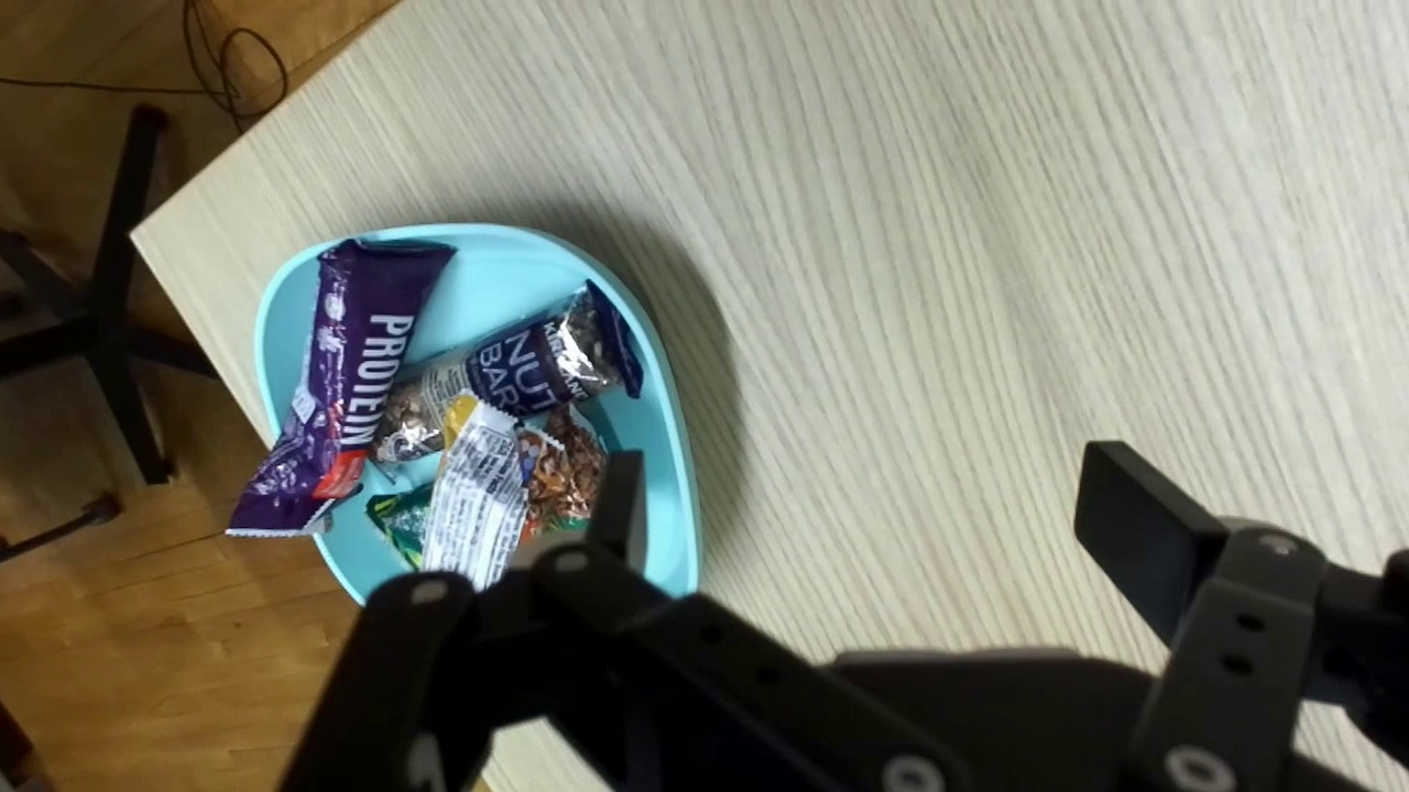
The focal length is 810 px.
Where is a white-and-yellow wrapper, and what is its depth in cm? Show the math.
Position in the image: (483, 506)
Edges: (440, 477), (526, 521)
Apparent span = √((526 − 440)² + (521 − 477)²) = 97 px
Physical span ≈ 3.5 cm
Depth = focal length × physical span / apparent span = 810 × 3.5 / 97 = 29.2 cm
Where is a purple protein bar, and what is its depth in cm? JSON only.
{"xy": [359, 363], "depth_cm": 30.3}
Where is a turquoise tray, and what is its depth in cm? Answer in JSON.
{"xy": [664, 439], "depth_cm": 30.4}
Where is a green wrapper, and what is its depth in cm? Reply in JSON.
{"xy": [400, 524], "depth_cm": 35.6}
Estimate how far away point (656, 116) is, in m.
0.266
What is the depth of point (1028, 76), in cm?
22.6
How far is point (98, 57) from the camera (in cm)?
128.7
